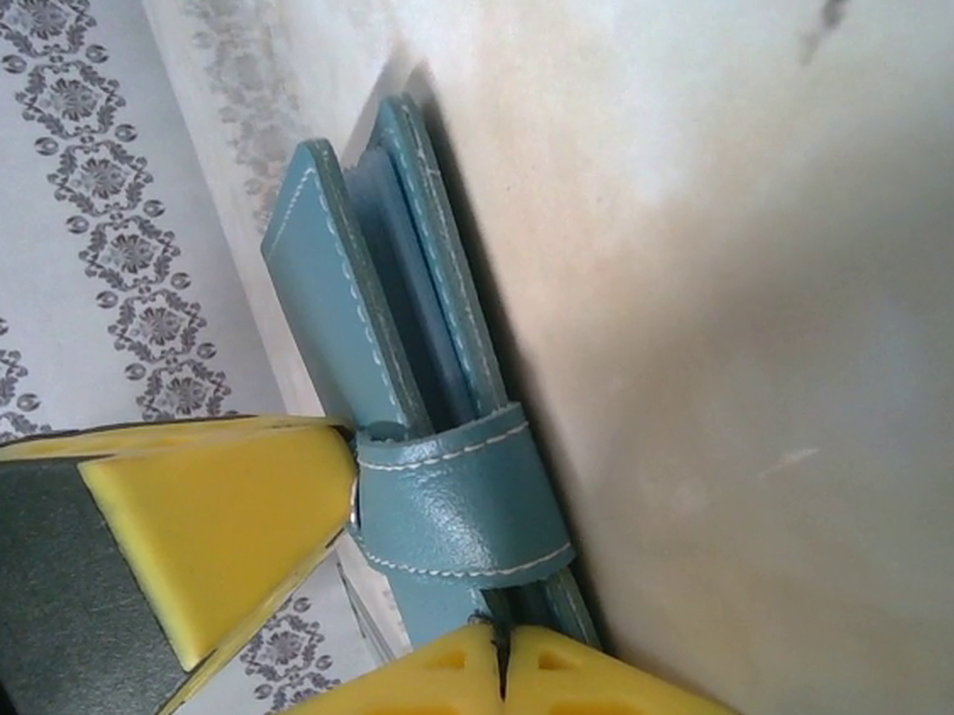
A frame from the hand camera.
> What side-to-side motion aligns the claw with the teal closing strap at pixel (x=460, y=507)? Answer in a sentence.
I'd say 0.6 cm to the left.
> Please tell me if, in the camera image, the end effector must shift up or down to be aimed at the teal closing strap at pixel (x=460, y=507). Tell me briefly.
Should be up.
